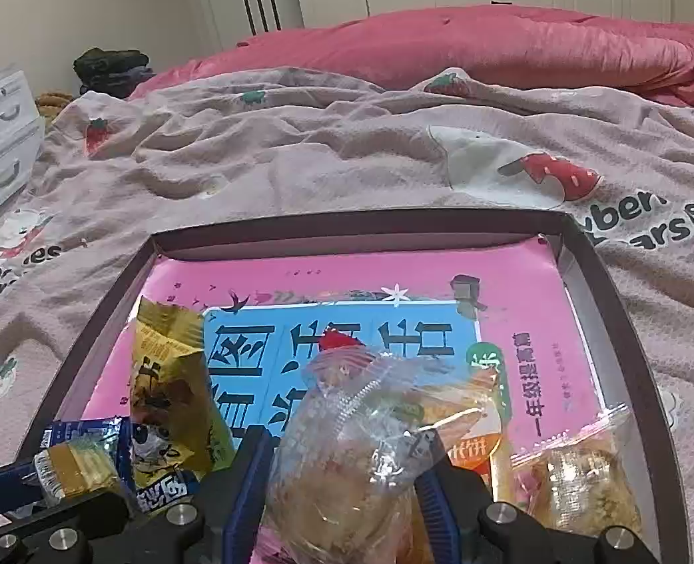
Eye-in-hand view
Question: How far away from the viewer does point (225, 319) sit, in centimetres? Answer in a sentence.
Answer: Point (225, 319) appears at a camera distance of 24.8 cm.

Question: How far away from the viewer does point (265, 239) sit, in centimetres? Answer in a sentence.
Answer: Point (265, 239) appears at a camera distance of 28.5 cm.

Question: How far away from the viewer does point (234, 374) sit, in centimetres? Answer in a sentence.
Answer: Point (234, 374) appears at a camera distance of 21.2 cm.

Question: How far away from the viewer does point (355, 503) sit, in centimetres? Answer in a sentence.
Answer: Point (355, 503) appears at a camera distance of 9.5 cm.

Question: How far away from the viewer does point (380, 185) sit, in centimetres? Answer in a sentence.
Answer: Point (380, 185) appears at a camera distance of 34.8 cm.

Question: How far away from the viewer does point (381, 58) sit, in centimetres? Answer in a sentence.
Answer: Point (381, 58) appears at a camera distance of 55.9 cm.

